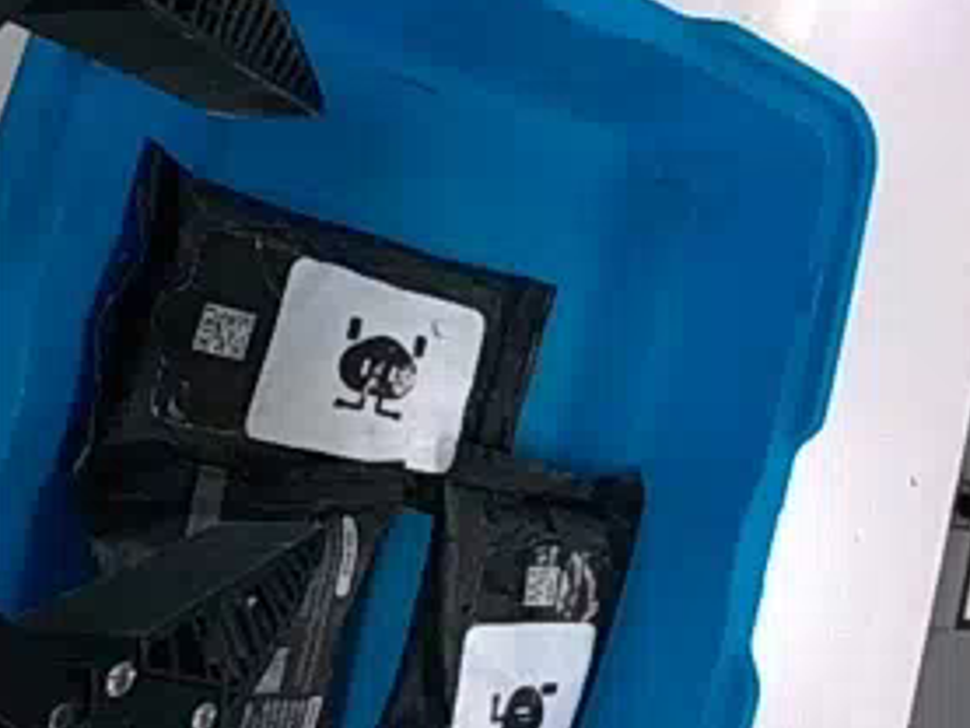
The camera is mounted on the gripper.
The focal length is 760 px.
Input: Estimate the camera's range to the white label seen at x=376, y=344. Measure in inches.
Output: Around 9.7 in.
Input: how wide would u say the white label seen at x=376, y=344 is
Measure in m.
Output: The white label seen at x=376, y=344: about 0.064 m.
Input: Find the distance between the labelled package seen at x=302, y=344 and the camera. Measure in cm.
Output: Looks like 23.5 cm.
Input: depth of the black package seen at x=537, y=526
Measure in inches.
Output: 10.4 in from the camera.
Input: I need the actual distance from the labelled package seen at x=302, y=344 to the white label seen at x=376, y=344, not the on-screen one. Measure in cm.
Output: 2.3 cm or so.
